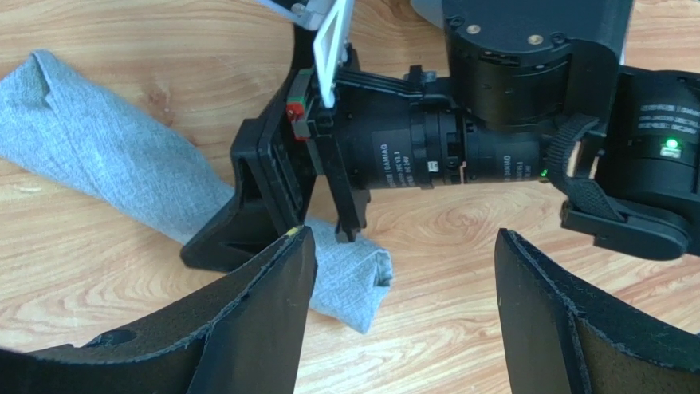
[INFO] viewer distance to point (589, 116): 0.195 metres
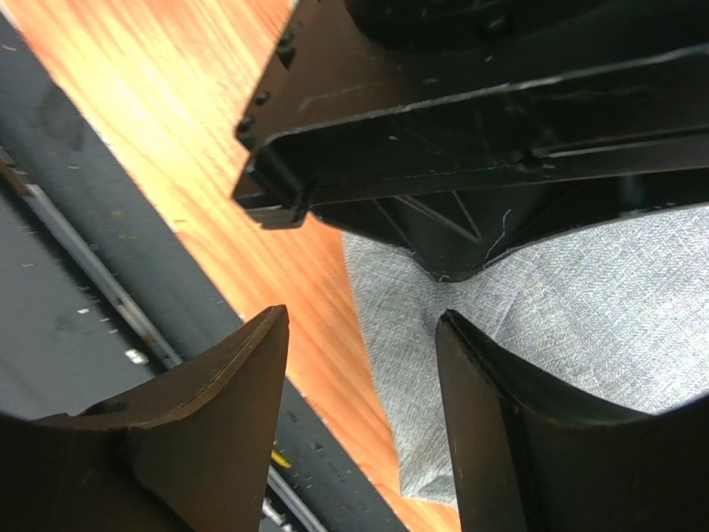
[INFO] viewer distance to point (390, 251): 0.171 metres
